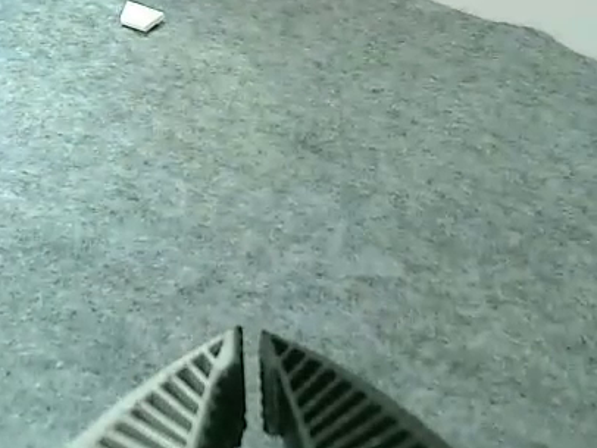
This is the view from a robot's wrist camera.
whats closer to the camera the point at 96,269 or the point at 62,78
point at 96,269
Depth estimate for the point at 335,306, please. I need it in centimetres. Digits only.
23.8
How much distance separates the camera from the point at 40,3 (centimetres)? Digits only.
32.8
